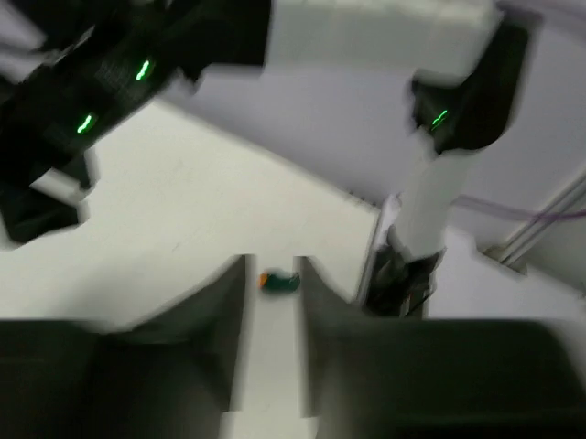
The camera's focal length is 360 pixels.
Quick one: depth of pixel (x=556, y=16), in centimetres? 56.7 cm
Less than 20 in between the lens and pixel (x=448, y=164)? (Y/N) Y
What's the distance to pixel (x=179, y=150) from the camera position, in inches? 28.5 in
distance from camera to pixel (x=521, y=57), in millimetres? 290 mm
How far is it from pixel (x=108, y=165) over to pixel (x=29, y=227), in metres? 0.355 m
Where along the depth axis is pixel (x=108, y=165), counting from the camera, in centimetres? 63.0 cm
